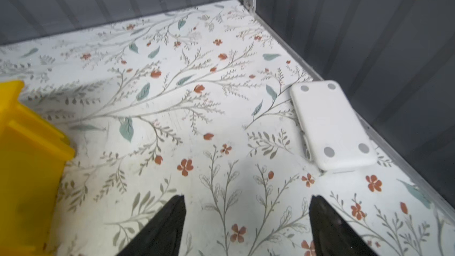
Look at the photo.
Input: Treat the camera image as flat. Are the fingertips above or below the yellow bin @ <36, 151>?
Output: below
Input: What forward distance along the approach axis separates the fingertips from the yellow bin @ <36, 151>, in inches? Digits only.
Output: 2.4
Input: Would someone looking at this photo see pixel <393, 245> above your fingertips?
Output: no
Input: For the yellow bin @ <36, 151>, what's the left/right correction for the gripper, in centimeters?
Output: left by 19.0
